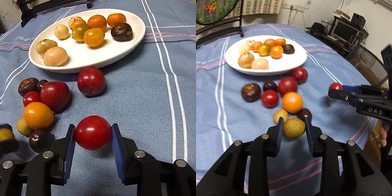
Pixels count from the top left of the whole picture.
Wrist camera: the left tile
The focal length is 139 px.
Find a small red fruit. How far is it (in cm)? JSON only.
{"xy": [93, 133], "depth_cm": 10.6}
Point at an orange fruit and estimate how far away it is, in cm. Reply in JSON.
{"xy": [38, 114], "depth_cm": 15.4}
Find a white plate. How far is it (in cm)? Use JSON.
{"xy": [118, 54], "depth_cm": 19.4}
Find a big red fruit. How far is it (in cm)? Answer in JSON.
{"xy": [55, 95], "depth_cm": 17.5}
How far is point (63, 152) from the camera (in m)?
0.081
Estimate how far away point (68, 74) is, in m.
0.239
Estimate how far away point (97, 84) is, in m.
0.181
